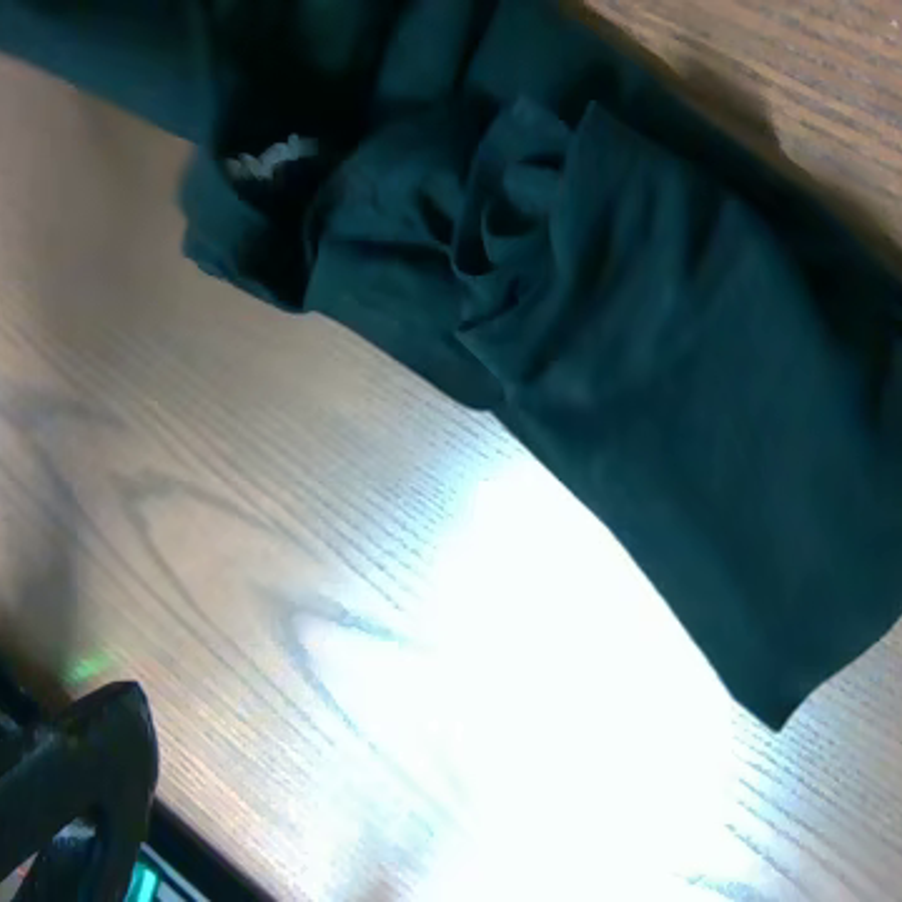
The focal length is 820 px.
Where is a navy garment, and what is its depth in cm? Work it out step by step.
Pixel: (462, 189)
Edge pixels: (424, 378), (661, 86)
Span in pixels = sqrt((661 - 424)^2 + (378 - 86)^2) = 376 px
Actual span: about 13.8 cm
Distance from the camera = focal length * actual span / span in pixels = 820 * 13.8 / 376 = 30.1 cm
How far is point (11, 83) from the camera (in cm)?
42.1
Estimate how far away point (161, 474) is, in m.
0.424
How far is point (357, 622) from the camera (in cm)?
39.0
